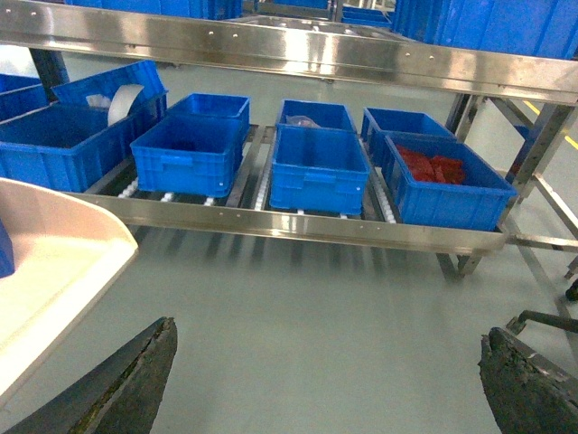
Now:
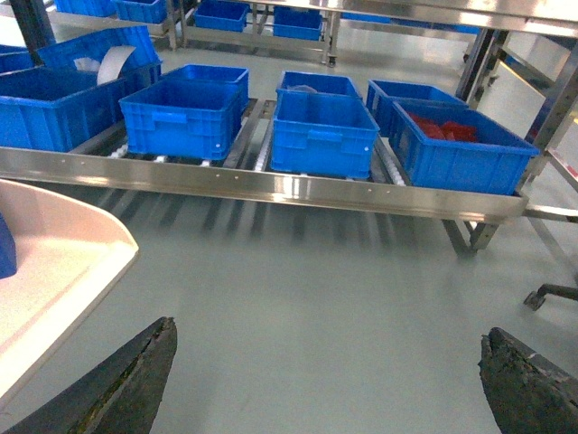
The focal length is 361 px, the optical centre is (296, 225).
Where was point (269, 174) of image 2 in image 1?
[268, 213]
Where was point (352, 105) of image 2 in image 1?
[347, 140]
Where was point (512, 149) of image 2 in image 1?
[492, 191]
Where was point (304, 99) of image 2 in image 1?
[302, 135]
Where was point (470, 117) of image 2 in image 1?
[458, 152]
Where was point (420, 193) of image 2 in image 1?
[408, 229]
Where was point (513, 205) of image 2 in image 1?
[495, 240]
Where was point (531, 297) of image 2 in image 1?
[513, 322]
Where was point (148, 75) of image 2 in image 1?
[154, 106]
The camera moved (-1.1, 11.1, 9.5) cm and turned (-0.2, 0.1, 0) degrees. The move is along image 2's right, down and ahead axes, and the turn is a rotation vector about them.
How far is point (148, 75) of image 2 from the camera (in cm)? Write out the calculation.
Same point in image 1: (154, 106)
Lens distortion: small
Without the rotation = (154, 106) rotated by (0.2, -0.1, 0) degrees = (153, 105)
Parallax in y = 105 - 75 = 30 px
Pixels from centre = 105 - 225 = -120 px
Depth = (focal length * move down - pixels from centre * move ahead) / parallax = (361 * 11.1 - (-120) * 9.5) / 30 = (4007.1 - (-1140)) / 30 = 5147.1 / 30 = 171.6 cm
